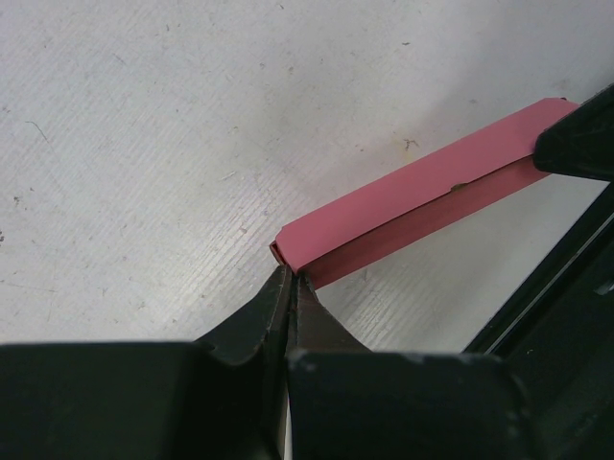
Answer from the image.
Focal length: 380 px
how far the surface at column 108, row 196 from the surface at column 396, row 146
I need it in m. 0.178 m
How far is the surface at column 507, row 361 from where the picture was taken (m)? 0.223 m
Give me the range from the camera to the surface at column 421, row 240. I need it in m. 0.223 m
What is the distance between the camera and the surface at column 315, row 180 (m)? 0.227 m
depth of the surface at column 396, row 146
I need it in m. 0.225 m
